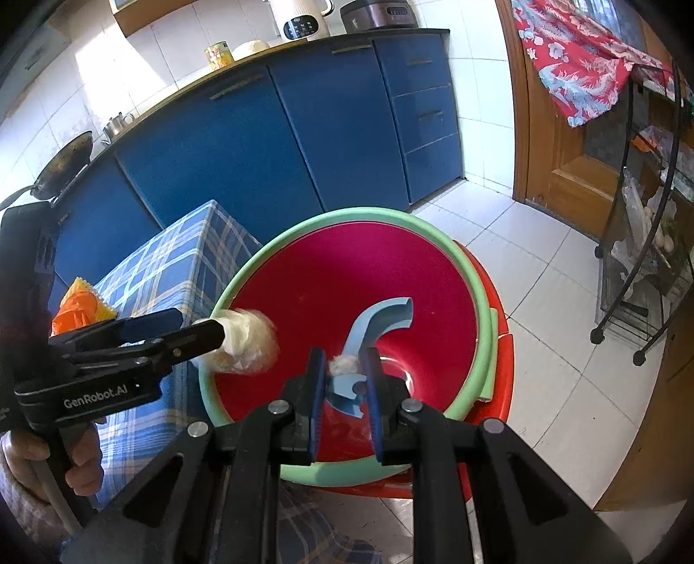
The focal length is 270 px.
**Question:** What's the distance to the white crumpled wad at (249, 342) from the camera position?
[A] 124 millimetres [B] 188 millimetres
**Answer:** [B] 188 millimetres

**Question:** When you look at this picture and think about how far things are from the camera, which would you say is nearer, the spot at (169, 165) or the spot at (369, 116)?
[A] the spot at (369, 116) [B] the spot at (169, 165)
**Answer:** [B] the spot at (169, 165)

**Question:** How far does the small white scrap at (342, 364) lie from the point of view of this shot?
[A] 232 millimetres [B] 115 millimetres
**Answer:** [B] 115 millimetres

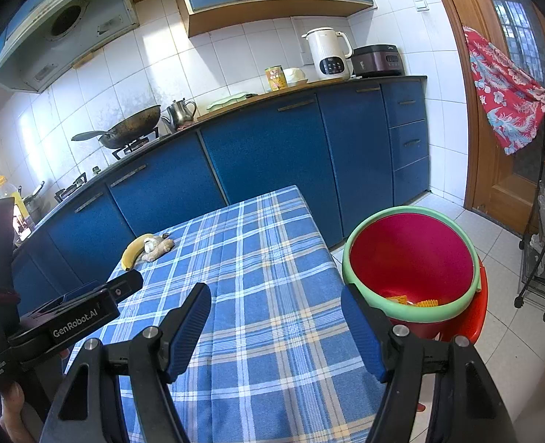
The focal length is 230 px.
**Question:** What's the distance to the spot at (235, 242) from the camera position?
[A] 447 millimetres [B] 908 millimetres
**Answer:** [A] 447 millimetres

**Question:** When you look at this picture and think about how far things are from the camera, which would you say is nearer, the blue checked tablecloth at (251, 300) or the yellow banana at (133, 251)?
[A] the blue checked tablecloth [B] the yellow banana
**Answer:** [A] the blue checked tablecloth

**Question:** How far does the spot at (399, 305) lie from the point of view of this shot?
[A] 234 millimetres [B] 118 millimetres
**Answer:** [A] 234 millimetres

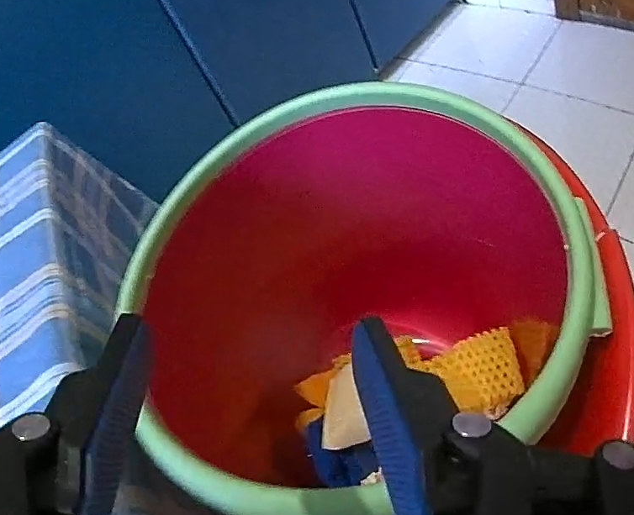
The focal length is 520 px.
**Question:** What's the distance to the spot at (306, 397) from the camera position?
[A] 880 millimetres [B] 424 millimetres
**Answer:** [B] 424 millimetres

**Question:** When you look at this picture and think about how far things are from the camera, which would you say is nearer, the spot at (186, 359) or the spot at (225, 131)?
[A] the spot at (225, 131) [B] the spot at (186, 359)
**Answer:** [B] the spot at (186, 359)

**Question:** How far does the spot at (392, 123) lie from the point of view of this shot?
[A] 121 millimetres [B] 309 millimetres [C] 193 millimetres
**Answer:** [B] 309 millimetres

